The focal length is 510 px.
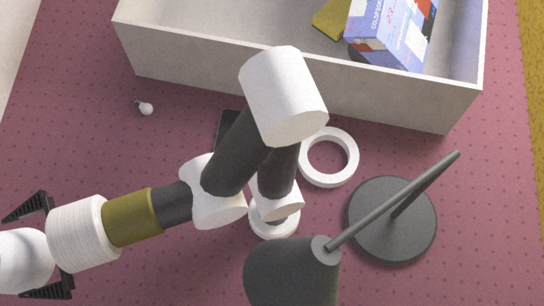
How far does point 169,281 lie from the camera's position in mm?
837

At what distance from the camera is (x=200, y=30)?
1.02 m

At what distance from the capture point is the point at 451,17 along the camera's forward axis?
1.04m

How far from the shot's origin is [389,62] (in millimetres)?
865

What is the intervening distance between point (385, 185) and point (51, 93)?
646 millimetres

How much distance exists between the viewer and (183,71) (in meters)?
0.93

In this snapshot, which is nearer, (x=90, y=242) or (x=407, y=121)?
(x=90, y=242)

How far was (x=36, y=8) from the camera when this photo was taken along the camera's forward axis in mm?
1036

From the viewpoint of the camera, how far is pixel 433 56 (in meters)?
1.00

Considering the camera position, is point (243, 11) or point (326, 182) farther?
point (243, 11)

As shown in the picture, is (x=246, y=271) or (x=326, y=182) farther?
(x=326, y=182)

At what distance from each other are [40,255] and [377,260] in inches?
19.99

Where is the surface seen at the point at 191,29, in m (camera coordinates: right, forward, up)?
(-0.162, 1.024, 0.249)

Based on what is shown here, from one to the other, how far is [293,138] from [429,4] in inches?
22.08

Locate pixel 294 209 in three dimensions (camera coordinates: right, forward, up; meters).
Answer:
(0.032, 0.740, -0.083)

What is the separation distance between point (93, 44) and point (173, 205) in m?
0.56

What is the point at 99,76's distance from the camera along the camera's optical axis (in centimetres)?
98.4

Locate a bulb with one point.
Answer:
(144,107)

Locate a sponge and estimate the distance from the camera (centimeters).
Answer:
(333, 19), 100.0 centimeters
